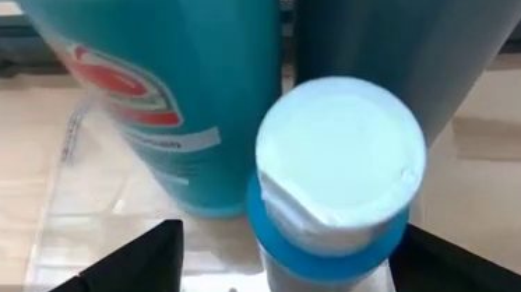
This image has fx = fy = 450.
- What's the sideways correction so the jaws line up with the grey tube near <419, 7>?
- 19mm to the right
- In the picture from the camera on the wrist, what's the up/down difference between the grey tube near <419, 7> and the gripper's direction line?
- 53mm up
- Which way should I jog the tool to line it up with the tall light-blue paint tube near <164, 49>, left or right?
- left
- My camera shows the tall light-blue paint tube near <164, 49>; should I move up or down in this frame to point straight at it?
- up
